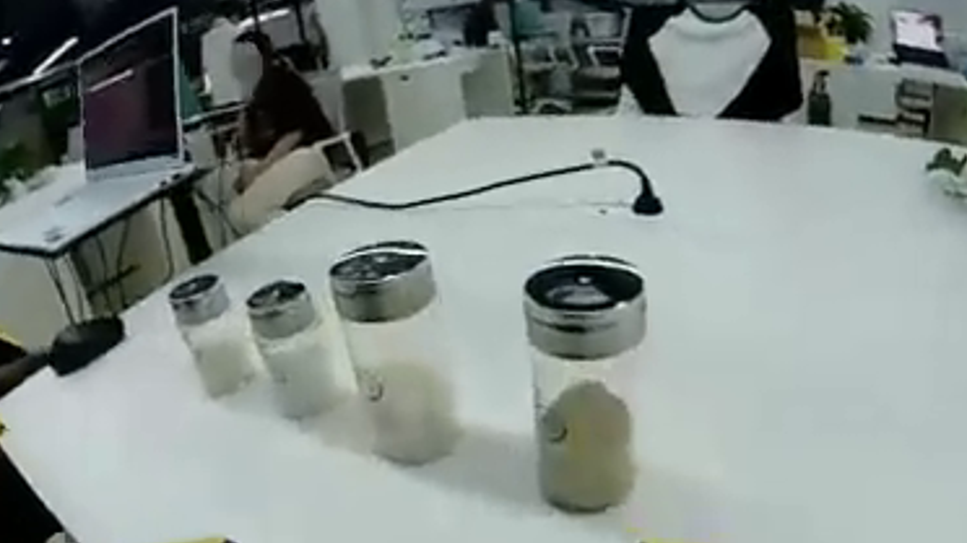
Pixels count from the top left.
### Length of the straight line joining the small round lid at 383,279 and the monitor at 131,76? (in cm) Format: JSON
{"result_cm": 74.7}

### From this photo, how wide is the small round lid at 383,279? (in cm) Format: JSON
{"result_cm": 5.2}

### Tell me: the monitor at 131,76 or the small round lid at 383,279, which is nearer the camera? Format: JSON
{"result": "small round lid"}

